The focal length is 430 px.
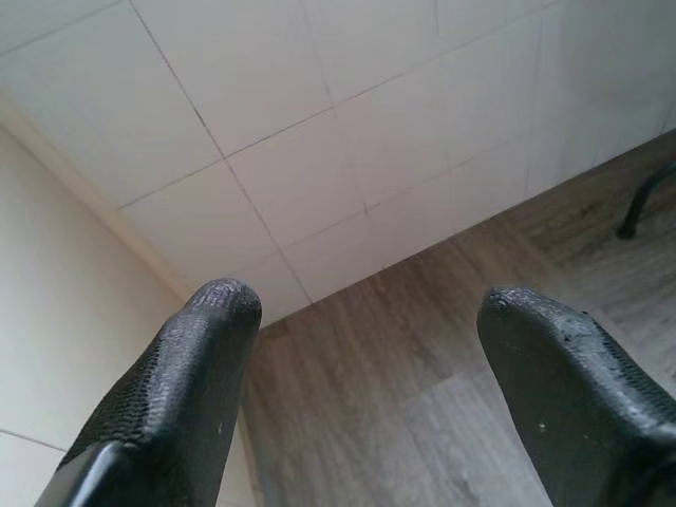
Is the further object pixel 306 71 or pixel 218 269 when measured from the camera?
pixel 218 269

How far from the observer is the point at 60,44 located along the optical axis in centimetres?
53.5

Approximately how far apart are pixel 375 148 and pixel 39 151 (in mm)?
539

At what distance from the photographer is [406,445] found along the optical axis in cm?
81.8

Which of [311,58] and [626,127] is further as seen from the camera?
[626,127]

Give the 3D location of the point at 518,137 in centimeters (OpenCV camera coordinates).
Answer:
(38.1, -25.5, 93.3)

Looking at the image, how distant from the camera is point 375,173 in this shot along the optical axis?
2.845 feet

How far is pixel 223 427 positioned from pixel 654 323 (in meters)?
0.998

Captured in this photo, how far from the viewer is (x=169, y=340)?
0.069 m

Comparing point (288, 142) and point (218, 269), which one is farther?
point (218, 269)

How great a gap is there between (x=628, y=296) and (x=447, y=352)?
15.28 inches

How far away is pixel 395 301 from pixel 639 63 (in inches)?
28.49

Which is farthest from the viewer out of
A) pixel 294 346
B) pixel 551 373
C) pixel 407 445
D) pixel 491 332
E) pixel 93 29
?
pixel 294 346

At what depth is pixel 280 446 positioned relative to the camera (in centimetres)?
88.4

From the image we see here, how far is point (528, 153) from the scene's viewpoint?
3.215 feet

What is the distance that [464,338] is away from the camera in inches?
35.79

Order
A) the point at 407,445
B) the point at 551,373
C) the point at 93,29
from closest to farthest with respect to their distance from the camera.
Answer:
the point at 551,373 < the point at 93,29 < the point at 407,445

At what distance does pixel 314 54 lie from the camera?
25.87 inches

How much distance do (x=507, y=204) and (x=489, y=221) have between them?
0.070m

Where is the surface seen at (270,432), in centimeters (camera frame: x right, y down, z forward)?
(-14.9, 37.0, 90.5)

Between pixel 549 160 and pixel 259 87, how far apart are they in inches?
28.28

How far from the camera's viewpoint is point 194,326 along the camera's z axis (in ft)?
0.239

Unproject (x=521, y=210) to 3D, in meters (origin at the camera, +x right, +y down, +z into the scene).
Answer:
(0.444, -0.112, 1.071)
